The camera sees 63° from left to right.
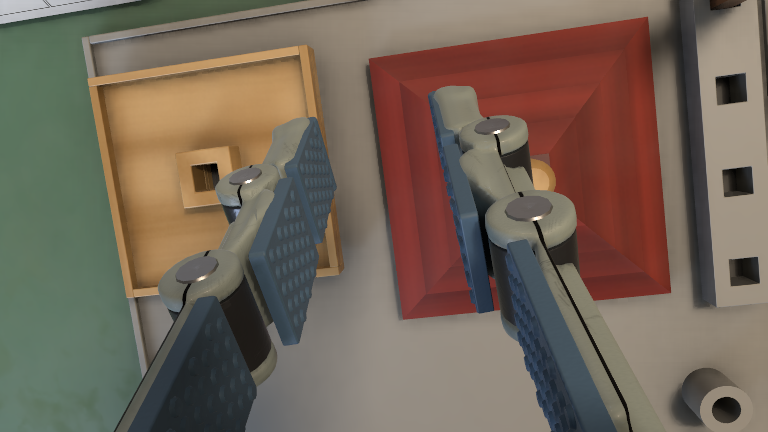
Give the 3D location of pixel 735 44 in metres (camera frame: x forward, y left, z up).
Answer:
(0.331, -0.186, 0.091)

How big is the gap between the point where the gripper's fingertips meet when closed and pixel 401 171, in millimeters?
193

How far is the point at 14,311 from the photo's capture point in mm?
424

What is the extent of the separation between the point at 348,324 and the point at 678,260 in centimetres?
20.1

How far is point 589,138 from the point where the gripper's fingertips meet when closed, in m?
0.198

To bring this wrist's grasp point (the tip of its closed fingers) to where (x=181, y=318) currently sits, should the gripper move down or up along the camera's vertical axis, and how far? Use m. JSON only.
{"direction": "down", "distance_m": 0.030}

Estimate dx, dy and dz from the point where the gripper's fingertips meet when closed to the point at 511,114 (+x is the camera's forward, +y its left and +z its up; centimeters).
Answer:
(16.4, -6.9, 4.2)

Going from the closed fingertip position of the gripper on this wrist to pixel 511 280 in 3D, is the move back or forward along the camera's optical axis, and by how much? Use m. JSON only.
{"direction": "back", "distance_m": 0.065}

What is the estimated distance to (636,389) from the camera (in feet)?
0.267

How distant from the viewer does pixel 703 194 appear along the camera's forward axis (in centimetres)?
34.8

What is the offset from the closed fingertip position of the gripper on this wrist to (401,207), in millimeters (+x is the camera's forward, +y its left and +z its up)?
(196, -12, -7)

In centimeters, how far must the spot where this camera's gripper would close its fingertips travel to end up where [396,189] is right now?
19.6

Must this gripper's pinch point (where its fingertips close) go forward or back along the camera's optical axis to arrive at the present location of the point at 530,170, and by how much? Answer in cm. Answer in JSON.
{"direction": "back", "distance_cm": 2.2}

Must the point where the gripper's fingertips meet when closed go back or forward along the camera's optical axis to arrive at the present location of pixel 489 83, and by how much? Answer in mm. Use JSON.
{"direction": "forward", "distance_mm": 173}

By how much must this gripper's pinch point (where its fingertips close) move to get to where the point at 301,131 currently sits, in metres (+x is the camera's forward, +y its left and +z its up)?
(0.004, 0.022, 0.011)

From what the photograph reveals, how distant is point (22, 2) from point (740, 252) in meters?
0.443

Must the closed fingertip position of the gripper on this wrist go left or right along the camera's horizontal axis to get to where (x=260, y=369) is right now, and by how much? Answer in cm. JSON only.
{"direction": "left", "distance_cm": 2.3}

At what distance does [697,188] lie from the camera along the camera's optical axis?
0.356m

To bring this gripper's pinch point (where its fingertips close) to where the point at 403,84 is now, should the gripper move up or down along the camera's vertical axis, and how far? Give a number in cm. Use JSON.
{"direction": "up", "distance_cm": 6.2}

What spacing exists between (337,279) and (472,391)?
10.9cm
